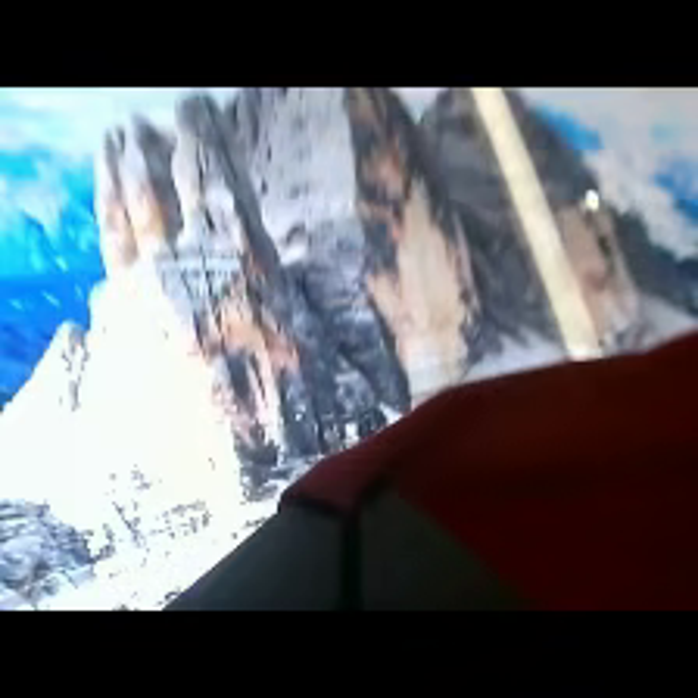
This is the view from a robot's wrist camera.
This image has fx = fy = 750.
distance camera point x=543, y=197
The estimated depth of point x=543, y=197 from the camera is 61.4 cm.
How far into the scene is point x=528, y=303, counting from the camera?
The camera is separated from point x=528, y=303 by 56.9 cm.
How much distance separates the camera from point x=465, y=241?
The range from the camera to point x=465, y=241 is 57.2 cm.
